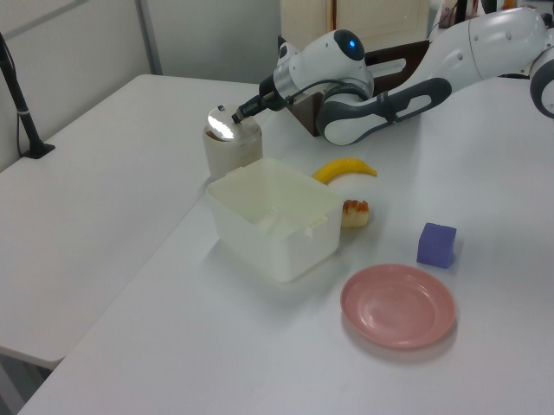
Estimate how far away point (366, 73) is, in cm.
105.0
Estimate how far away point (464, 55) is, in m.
0.910
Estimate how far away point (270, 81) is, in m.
1.114
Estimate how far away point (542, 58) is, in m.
0.883
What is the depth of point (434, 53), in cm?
93.6
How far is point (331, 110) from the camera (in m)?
1.011
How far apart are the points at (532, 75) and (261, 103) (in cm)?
52.7
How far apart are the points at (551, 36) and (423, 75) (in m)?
0.216
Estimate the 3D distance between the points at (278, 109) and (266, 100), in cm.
3.5
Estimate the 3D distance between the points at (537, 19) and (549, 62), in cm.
7.7
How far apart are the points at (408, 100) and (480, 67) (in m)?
0.132
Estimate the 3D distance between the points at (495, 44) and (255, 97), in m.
0.502
